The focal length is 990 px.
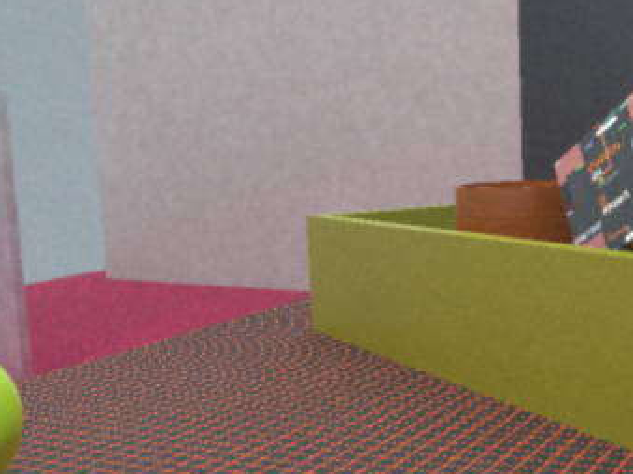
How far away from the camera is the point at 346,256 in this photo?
0.59m

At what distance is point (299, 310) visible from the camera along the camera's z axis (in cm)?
72.6

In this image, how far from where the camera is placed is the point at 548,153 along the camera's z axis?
3.904 ft

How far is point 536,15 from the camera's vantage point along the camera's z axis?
3.871 feet

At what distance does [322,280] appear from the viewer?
62.8 cm

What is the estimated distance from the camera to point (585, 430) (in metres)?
0.39
